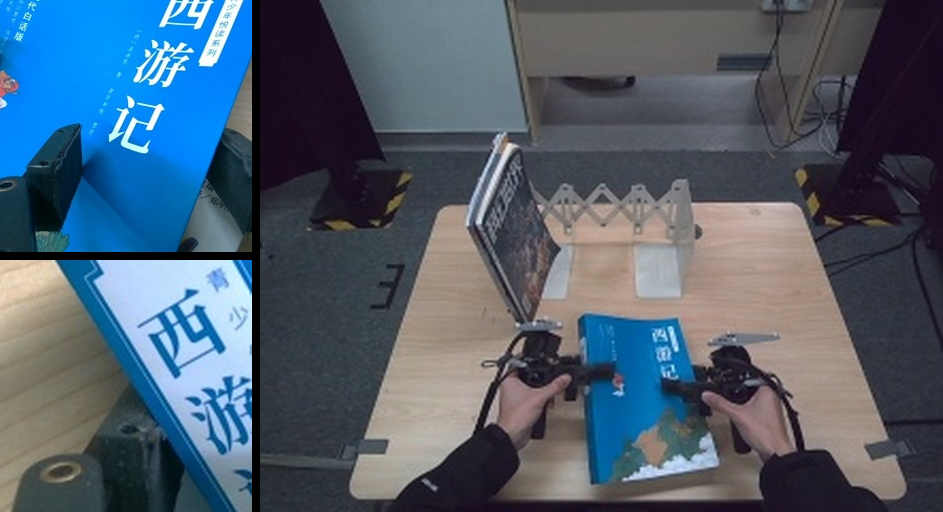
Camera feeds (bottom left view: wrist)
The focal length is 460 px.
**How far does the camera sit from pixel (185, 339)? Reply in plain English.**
Approximately 7.3 centimeters.

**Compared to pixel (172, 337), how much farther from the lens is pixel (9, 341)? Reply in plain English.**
Roughly 8.2 centimeters.

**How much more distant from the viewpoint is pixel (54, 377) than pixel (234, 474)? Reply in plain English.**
Depth difference is 7.9 centimeters.

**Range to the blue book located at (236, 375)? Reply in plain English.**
The blue book located at (236, 375) sits about 7.2 centimeters away.

